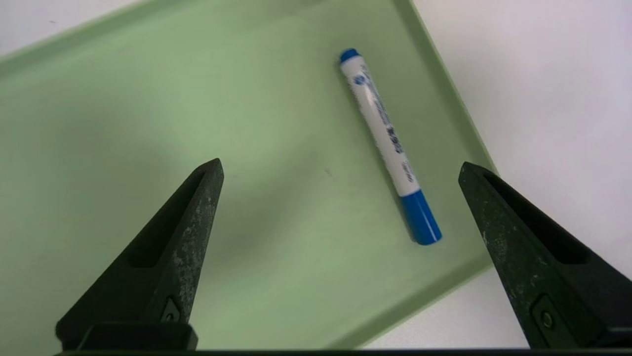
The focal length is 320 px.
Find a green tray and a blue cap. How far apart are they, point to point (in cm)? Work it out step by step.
Green tray: pixel (123, 109), depth: about 21.0 cm
Blue cap: pixel (420, 217), depth: about 21.9 cm
Difference across the image: about 21.3 cm
Depth difference = 21.9 - 21.0 = 0.9 cm
Total distance = sqrt(difference across the image^2 + depth difference^2) = sqrt(21.3^2 + 0.9^2) = 21.3 cm
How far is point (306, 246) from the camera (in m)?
0.22
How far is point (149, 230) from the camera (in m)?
0.08
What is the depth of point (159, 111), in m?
0.21
